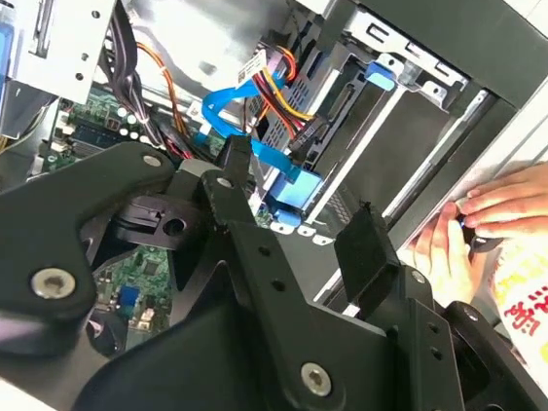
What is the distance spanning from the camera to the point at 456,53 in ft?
0.652

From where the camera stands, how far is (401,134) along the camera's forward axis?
0.972 feet

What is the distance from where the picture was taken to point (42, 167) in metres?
0.355

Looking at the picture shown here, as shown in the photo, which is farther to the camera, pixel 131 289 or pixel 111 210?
pixel 131 289

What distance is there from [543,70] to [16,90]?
0.935 ft

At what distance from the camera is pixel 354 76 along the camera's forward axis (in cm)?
21.8

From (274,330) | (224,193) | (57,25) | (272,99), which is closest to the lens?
(274,330)

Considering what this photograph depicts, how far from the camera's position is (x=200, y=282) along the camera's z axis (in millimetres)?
96

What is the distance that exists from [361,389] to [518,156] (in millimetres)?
505

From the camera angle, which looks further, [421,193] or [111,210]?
[421,193]

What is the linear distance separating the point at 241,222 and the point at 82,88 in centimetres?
14.1

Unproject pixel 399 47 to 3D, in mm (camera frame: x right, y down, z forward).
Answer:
(64, -80, 196)

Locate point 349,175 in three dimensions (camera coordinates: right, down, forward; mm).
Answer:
(69, -27, 352)

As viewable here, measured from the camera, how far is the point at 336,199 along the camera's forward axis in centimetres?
33.8

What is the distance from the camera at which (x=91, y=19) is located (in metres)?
0.171

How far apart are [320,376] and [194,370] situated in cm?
2.1

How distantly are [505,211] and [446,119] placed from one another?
0.260 meters

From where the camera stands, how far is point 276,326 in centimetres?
6.8

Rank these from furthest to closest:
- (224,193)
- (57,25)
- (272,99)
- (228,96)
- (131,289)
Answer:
(131,289) > (228,96) > (272,99) > (57,25) > (224,193)

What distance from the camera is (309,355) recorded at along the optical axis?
2.57 inches

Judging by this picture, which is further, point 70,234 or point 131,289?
point 131,289

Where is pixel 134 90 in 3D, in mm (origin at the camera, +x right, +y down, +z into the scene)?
(-96, -79, 266)

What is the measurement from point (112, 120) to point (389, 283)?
0.296m
